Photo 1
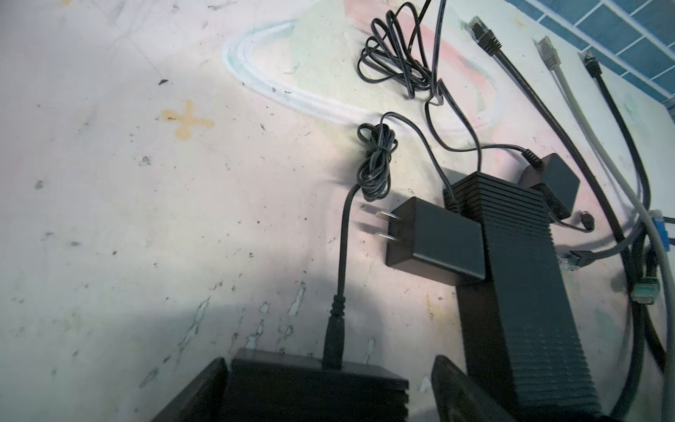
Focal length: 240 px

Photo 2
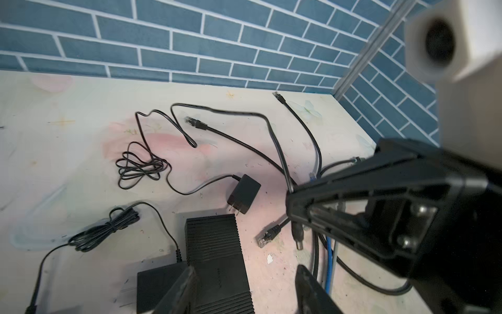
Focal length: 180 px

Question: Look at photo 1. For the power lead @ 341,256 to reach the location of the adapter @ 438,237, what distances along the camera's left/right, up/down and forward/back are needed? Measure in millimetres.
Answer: 53 mm right; 10 mm up; 3 mm back

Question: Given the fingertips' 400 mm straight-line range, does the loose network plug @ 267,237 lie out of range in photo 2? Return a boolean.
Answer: False

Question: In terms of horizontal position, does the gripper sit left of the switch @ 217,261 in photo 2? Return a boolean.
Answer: False

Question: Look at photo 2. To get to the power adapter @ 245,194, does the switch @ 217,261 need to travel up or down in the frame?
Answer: Up

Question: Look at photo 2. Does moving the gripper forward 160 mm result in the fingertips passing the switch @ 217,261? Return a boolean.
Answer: True

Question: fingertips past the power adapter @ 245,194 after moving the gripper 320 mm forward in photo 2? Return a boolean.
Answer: True

